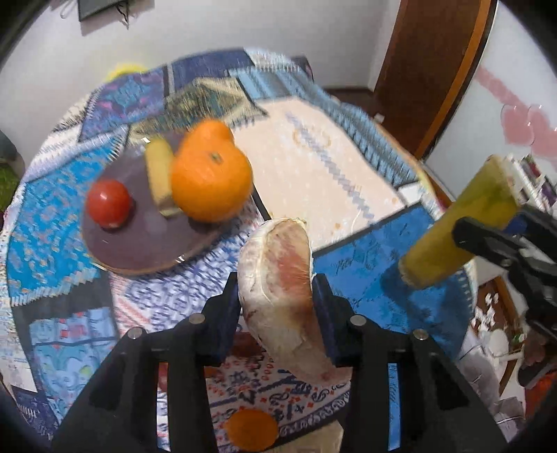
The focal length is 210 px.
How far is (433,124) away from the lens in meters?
0.854

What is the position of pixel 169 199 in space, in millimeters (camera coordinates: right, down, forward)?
(-99, -22, 174)

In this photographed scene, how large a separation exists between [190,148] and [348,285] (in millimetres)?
172

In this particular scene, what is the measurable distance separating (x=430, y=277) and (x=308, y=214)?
0.129m

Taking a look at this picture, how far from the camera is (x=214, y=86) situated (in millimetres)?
342

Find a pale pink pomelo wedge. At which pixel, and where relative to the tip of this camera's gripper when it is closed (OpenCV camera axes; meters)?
(279, 279), offset (0.000, -0.007, -0.023)

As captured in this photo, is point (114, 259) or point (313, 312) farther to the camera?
point (114, 259)

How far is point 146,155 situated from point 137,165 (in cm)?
2.9

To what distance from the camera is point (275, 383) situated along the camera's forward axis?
125 mm

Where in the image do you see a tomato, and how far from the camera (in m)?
(109, 204), 0.154 m

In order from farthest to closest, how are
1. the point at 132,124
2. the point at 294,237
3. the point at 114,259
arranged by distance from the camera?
the point at 132,124 → the point at 114,259 → the point at 294,237

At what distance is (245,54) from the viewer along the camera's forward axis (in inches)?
16.04

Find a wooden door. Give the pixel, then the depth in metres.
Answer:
(428,70), 1.045 metres

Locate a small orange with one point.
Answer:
[251, 430]

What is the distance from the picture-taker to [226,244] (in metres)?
0.183

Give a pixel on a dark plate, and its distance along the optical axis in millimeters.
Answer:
(139, 244), 171 millimeters

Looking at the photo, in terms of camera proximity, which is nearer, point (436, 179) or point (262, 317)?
point (262, 317)

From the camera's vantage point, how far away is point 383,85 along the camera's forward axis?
1530mm

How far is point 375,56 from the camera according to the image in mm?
1398

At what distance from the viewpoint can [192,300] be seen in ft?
0.511

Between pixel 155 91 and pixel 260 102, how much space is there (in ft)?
0.827

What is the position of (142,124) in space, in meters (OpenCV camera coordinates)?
(-0.246, -0.178, 0.296)
